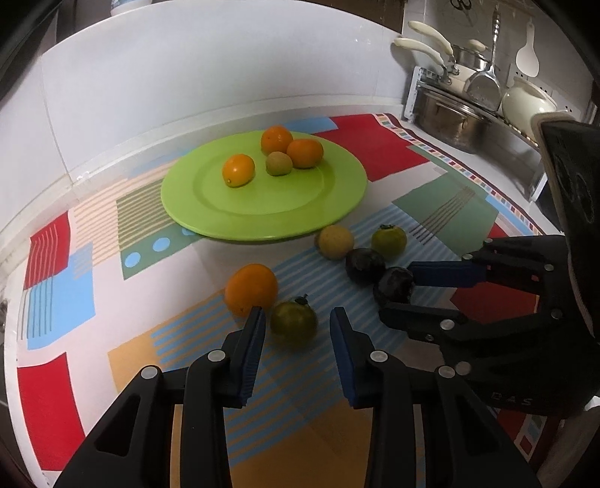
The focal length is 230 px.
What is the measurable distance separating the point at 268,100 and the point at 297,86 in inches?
2.36

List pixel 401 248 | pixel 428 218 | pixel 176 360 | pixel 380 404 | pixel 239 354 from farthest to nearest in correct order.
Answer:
1. pixel 428 218
2. pixel 401 248
3. pixel 176 360
4. pixel 239 354
5. pixel 380 404

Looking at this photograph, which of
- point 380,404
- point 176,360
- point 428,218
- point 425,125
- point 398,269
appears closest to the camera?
point 380,404

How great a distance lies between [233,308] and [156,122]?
26.9cm

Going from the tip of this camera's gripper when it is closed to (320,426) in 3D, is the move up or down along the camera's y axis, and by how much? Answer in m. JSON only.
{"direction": "down", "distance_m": 0.058}

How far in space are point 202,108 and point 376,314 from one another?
0.322 meters

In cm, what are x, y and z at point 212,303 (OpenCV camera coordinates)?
(-5.7, 3.3, 14.5)

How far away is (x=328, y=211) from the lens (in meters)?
0.185

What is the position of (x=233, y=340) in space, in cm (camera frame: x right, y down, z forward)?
(-2.7, 3.6, 9.0)

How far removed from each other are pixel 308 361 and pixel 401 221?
0.530 feet

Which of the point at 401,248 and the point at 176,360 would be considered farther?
the point at 401,248

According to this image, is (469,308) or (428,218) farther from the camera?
(428,218)

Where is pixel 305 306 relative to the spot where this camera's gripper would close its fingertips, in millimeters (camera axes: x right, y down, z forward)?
(5, -7, -7)

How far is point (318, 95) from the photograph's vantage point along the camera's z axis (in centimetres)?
34.4

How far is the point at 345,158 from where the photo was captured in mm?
251

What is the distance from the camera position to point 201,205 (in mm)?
192

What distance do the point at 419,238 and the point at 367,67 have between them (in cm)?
40.2

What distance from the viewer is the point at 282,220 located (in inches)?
7.08

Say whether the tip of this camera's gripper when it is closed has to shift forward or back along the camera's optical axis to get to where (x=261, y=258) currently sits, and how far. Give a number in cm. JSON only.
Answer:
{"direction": "forward", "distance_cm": 4.1}

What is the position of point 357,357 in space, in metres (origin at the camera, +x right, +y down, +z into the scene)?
(0.022, 0.038, 0.077)

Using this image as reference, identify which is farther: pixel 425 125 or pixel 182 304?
pixel 425 125

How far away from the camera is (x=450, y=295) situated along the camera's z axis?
0.509 ft

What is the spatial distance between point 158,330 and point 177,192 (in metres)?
0.134

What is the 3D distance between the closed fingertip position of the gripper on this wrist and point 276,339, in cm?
2.0

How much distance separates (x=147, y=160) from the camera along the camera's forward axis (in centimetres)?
23.7

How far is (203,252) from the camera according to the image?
17.4 centimetres

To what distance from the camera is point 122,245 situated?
17.4 centimetres
